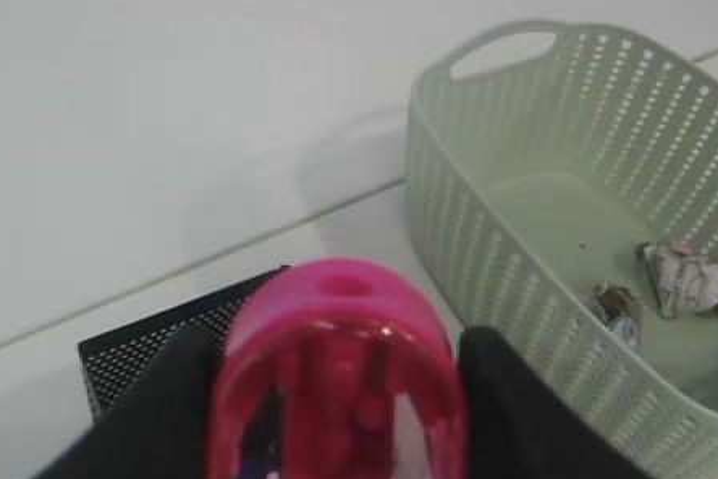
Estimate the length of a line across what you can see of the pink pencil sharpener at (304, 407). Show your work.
Actual span ~ 3.3 cm
Endpoints: (212, 405), (464, 411)
Span in the image = sqrt((464 - 212)**2 + (411 - 405)**2) = 252 px
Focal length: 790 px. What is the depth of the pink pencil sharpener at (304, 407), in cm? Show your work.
Depth = focal length * actual span / span in the image = 790 * 3.3 / 252 = 10.3 cm
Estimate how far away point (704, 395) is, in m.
0.365
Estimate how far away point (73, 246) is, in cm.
39.8
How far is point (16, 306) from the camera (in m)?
0.370
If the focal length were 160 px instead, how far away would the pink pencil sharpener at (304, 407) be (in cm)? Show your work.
Depth = focal length * actual span / span in the image = 160 * 3.3 / 252 = 2.1 cm
